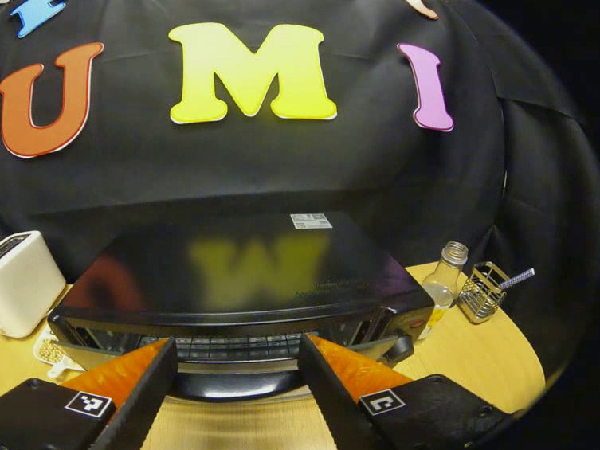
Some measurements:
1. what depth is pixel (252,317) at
0.160m
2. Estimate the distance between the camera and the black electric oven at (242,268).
0.220m
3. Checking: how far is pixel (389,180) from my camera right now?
0.577m
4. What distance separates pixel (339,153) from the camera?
0.522m
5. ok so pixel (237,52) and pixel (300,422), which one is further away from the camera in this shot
pixel (237,52)
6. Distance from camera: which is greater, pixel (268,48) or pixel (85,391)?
pixel (268,48)
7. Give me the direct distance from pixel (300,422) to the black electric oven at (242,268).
0.239m
